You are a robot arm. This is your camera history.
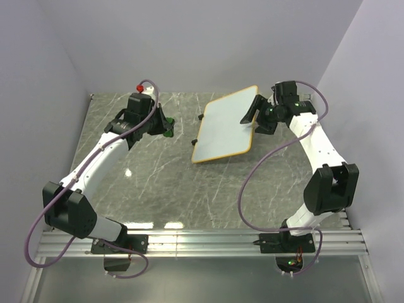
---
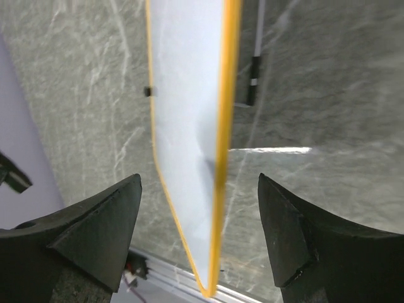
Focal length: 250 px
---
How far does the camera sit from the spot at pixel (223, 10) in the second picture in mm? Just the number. 111
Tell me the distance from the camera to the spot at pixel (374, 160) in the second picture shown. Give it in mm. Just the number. 268
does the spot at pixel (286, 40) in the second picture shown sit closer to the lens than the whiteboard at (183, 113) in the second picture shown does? no
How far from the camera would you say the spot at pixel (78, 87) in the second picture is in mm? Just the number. 533
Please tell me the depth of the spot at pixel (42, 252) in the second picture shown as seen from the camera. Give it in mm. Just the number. 62
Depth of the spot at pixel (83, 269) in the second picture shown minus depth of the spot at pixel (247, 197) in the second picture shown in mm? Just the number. -298
